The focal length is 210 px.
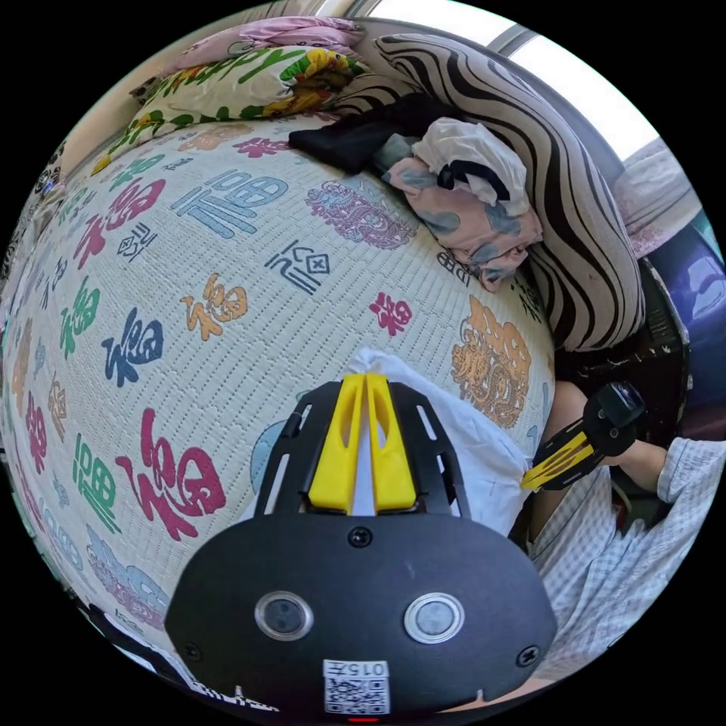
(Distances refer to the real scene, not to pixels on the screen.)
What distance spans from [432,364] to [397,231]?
6.54 inches

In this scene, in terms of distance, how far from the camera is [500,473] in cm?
19.0

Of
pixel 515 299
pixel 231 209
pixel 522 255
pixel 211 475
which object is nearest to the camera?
pixel 211 475

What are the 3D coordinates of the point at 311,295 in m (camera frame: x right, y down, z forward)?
(-0.045, -0.065, 0.169)

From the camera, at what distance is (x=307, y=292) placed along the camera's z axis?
169mm

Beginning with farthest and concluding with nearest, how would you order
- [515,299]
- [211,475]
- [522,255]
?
[515,299]
[522,255]
[211,475]

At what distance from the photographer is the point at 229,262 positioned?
0.494 ft

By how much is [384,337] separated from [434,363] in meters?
0.06

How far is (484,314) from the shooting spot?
0.785ft

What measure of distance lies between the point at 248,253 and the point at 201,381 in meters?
0.12

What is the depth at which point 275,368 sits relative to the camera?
0.15 meters

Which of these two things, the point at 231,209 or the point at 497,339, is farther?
the point at 497,339

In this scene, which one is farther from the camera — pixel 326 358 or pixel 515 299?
pixel 515 299

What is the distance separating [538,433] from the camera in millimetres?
233

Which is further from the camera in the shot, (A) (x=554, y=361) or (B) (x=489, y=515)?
(A) (x=554, y=361)

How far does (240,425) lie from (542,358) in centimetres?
40.2

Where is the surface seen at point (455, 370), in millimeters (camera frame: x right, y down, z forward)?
(91, -1, 203)

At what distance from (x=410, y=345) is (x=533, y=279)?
0.36 m

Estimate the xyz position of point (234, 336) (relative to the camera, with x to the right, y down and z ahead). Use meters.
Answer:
(-0.101, -0.027, 0.143)

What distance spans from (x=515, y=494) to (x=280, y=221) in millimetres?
404

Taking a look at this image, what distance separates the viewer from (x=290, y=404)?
0.15 meters

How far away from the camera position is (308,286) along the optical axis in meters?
0.17

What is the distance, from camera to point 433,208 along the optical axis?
0.726 ft
